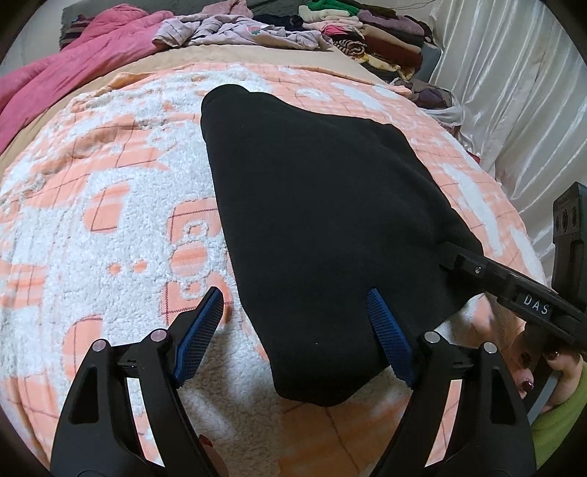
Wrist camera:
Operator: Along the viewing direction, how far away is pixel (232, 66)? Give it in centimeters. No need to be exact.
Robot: About 39 cm from the camera.
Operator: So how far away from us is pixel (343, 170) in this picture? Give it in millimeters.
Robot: It's roughly 149 mm from the lens.
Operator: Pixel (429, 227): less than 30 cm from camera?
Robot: yes
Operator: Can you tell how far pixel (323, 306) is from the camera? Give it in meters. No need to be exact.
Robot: 0.11 m.
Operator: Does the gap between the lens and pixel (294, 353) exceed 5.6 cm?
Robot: yes
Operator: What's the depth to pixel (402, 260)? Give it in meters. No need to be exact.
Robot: Close to 0.13 m.
